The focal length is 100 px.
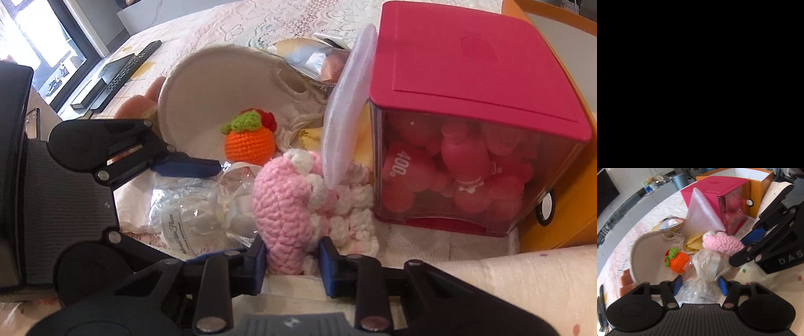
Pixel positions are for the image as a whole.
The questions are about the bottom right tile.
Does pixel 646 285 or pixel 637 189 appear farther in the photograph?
pixel 637 189

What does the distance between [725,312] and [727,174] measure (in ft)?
1.761

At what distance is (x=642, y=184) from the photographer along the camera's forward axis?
117.7 centimetres

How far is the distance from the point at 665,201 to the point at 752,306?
65.3 centimetres

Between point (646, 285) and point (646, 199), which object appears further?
point (646, 199)

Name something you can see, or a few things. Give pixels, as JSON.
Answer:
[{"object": "yellow cloth", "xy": [692, 244]}, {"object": "tilted beige plate", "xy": [648, 248]}, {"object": "orange crochet fruit", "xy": [679, 262]}, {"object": "translucent white lid", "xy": [703, 214]}, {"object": "foil packet", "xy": [671, 223]}, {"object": "clear plastic bag", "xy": [708, 266]}]

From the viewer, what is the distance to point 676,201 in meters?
0.456

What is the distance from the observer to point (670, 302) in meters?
0.063

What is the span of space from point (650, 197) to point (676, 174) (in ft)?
2.734

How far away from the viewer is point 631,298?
57 mm

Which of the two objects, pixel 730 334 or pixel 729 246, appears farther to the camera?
pixel 729 246

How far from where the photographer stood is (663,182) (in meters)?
1.345

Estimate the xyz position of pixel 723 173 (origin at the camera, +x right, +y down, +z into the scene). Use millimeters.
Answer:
(108, -385, 326)

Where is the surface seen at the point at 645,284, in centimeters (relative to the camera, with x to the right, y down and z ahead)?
(-5.5, 3.0, 8.1)

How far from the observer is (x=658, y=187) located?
1.339 m

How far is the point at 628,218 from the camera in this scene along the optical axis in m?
1.162

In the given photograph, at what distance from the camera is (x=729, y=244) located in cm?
12.7

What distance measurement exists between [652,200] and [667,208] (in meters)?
1.306
